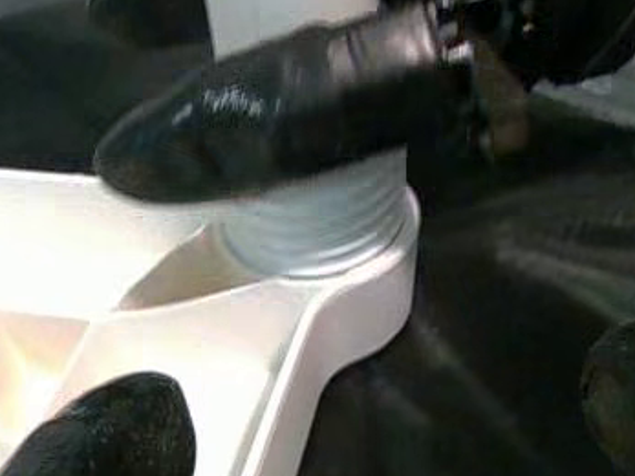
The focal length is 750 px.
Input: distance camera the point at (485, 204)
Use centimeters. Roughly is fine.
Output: 26 cm.
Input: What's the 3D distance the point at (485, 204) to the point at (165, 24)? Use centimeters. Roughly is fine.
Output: 12 cm.
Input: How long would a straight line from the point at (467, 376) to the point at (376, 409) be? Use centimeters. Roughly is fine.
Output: 3 cm.
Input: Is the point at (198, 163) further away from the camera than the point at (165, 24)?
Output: Nope.
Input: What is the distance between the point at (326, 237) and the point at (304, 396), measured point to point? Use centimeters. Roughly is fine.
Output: 4 cm.
